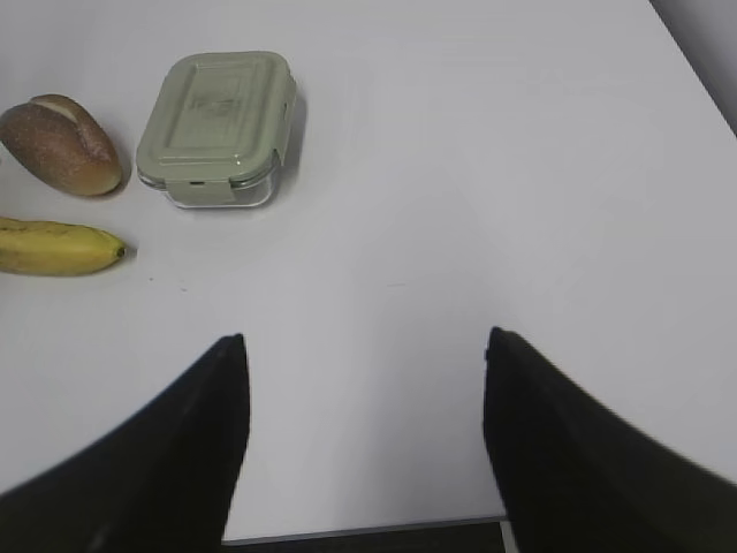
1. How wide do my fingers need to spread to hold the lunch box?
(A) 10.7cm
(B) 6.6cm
(A)
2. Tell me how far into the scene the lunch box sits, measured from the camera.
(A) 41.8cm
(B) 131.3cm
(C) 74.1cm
(A)
